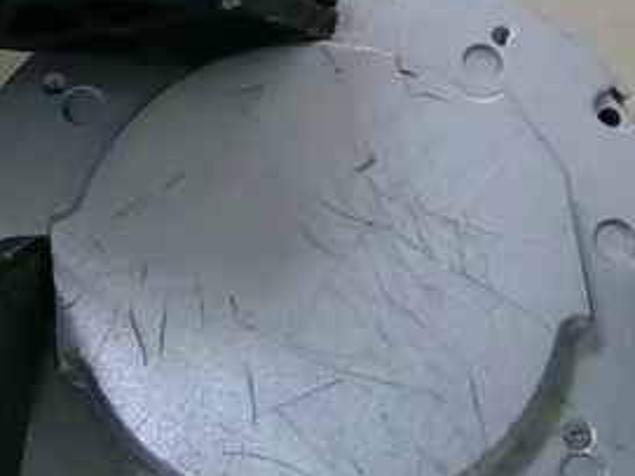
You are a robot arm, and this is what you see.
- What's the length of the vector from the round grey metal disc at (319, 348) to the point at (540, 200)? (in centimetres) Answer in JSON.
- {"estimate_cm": 3.1}
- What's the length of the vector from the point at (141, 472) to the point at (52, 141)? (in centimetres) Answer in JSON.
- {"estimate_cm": 3.8}
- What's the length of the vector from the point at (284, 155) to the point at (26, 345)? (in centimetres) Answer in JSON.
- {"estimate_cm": 3.7}
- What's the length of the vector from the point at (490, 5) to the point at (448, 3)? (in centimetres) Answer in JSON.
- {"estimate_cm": 0.5}
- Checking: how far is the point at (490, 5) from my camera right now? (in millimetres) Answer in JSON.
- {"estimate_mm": 115}
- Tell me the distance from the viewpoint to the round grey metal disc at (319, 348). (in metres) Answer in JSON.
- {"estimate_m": 0.095}
